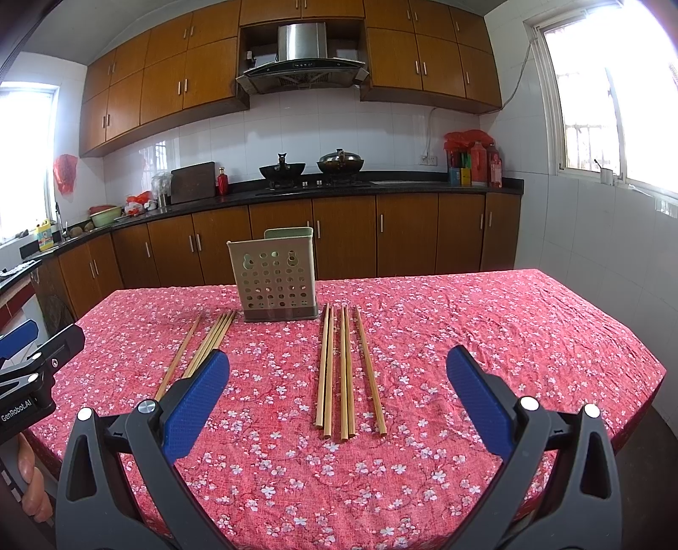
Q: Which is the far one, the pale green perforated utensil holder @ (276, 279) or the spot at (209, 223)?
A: the spot at (209, 223)
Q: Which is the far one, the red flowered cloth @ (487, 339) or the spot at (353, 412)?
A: the red flowered cloth @ (487, 339)
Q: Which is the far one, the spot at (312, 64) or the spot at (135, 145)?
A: the spot at (135, 145)
